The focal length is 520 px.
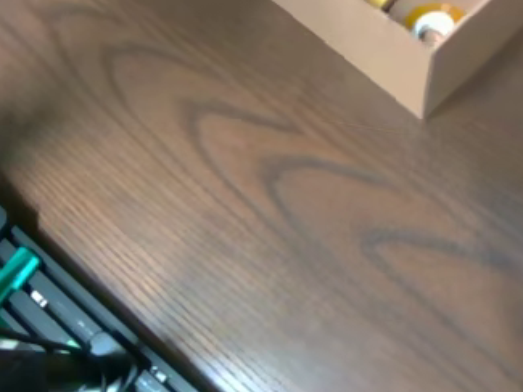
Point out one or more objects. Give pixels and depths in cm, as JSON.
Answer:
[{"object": "container", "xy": [485, 24], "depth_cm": 35.7}]

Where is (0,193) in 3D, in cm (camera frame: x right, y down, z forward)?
(-23.6, -0.2, 48.5)

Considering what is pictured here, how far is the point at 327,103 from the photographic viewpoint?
1.450 feet

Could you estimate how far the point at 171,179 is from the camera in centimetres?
45.1

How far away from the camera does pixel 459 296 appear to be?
0.369 m

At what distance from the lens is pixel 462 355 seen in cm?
35.6

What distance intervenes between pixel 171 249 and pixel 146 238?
26mm

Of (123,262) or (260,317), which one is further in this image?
(123,262)

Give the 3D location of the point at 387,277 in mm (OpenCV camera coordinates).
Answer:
(94, 61, 384)

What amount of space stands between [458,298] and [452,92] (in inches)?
6.62

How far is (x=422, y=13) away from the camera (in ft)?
1.453

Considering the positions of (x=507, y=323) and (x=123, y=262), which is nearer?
(x=507, y=323)

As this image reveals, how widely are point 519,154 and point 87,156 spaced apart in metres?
0.364

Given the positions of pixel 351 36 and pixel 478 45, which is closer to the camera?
pixel 478 45

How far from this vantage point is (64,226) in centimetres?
45.9

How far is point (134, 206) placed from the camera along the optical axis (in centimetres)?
45.1

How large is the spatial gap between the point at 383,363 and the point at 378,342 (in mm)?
15

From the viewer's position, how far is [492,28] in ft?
1.239
